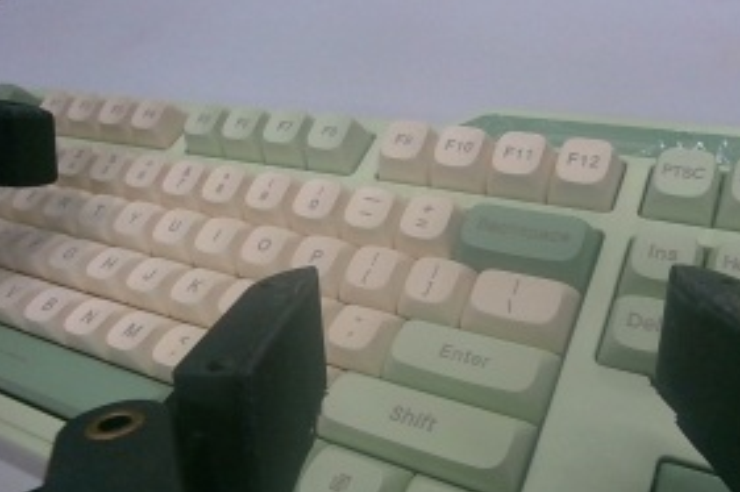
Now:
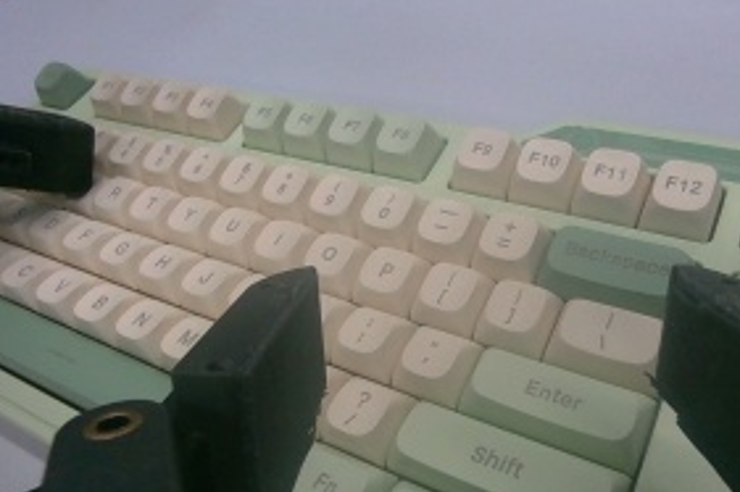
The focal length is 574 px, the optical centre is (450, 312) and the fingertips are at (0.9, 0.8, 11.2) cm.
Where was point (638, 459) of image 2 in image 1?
[543, 408]
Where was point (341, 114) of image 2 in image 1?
[274, 116]
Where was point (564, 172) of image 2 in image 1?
[477, 156]
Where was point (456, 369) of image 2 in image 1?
[378, 340]
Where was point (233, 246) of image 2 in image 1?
[175, 244]
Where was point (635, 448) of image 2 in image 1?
[539, 398]
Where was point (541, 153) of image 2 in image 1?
[456, 140]
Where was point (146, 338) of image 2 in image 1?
[93, 333]
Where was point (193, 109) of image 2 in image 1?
[137, 120]
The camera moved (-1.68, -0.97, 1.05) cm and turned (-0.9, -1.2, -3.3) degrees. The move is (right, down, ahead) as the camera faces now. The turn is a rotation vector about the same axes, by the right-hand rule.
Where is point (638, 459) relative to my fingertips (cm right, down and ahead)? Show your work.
In image 1: (543, 408)
Lens distortion: small
Corrected for the turn = (543, 408) rotated by (0.9, 1.2, 3.3) degrees = (550, 405)
Parallax in x = 550 - 638 = -88 px
Pixels from centre = 550 - 450 = 100 px
Depth = (focal length * move right - pixels from centre * move ahead) / parallax = (574 * (-1.68) - 100 * 1.05) / (-88) = (-964.32 - 105) / (-88) = -1069.32 / (-88) = 12.2 cm
Right of the camera = (x - centre x) * depth / focal length = (638 - 450) * 12.2 / 574 = 4.0 cm
Down from the camera = (y - centre y) * depth / focal length = (459 - 312) * 12.2 / 574 = 3.1 cm
From the fingertips = (right, down, depth) - fingertips = (4.0, 3.1, 12.2) - (0.9, 0.8, 11.2) = (3.1, 2.3, 1.0) cm
If I closed now, would that point be between the fingertips? no
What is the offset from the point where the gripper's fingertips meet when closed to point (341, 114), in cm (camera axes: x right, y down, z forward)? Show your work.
In image 1: (274, 116)
Lens distortion: small
Corrected for the turn = (274, 116) rotated by (0.9, 1.2, 3.3) degrees = (298, 98)
Parallax in x = 298 - 341 = -43 px
Pixels from centre = 298 - 450 = -152 px
Depth = (focal length * move right - pixels from centre * move ahead) / parallax = (574 * (-1.68) - (-152) * 1.05) / (-43) = (-964.32 - (-159.6)) / (-43) = -804.72 / (-43) = 18.7 cm
Right of the camera = (x - centre x) * depth / focal length = (341 - 450) * 18.7 / 574 = -3.6 cm
Down from the camera = (y - centre y) * depth / focal length = (114 - 312) * 18.7 / 574 = -6.5 cm
From the fingertips = (right, down, depth) - fingertips = (-3.6, -6.5, 18.7) - (0.9, 0.8, 11.2) = (-4.5, -7.3, 7.5) cm
If I closed now, would that point be between the fingertips? no
